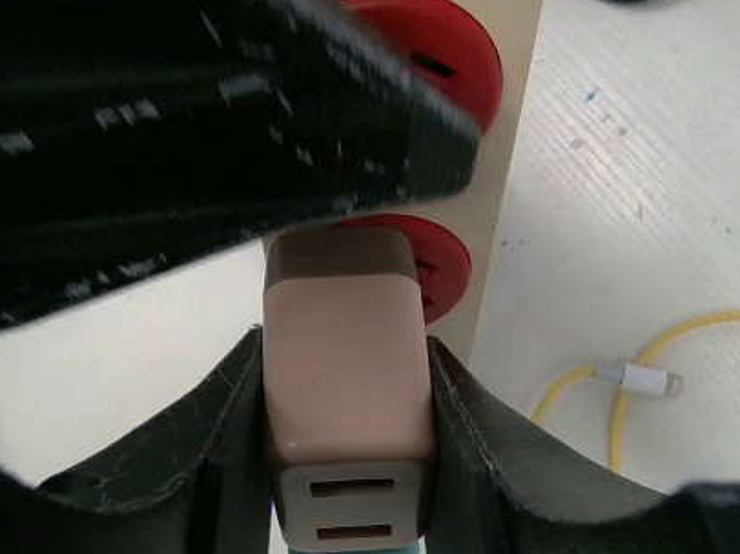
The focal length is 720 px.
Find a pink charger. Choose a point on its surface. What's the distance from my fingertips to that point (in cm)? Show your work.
Where the fingertips would meet: pixel (348, 351), depth ~ 14.9 cm
Pink charger: pixel (347, 367), depth ~ 11.5 cm
Ahead = object depth - fingertip depth = 11.5 - 14.9 = -3.4 cm
Right of the fingertips ~ 0.0 cm
Down from the fingertips ~ -0.2 cm
Straight-line distance = sqrt(ahead**2 + right**2 + down**2) = sqrt((-3.4)**2 + 0.0**2 + (-0.2)**2) = 3.4 cm
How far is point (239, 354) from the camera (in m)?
0.129
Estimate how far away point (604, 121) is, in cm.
26.3
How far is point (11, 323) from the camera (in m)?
0.089
